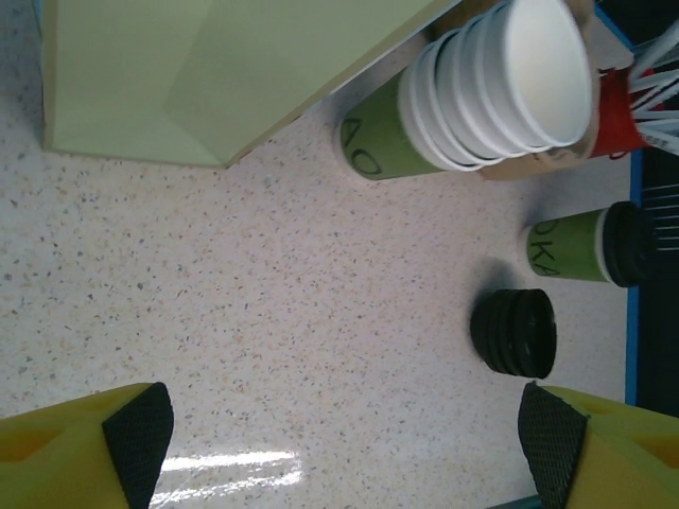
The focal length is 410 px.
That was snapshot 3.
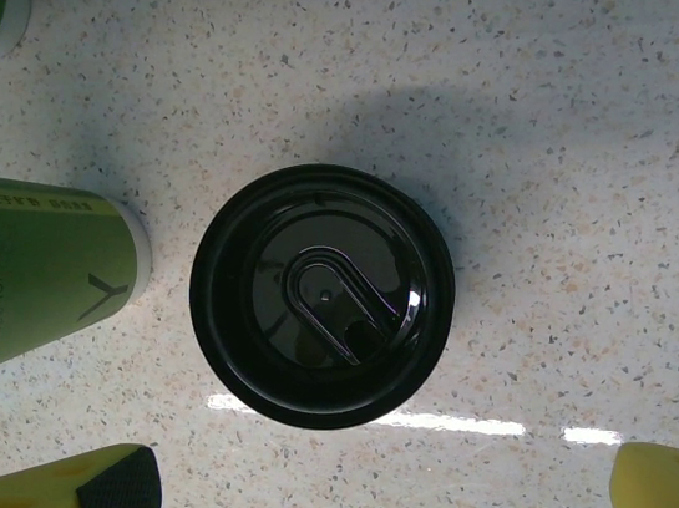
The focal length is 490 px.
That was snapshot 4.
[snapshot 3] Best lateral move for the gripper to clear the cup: left.
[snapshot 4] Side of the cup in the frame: left.
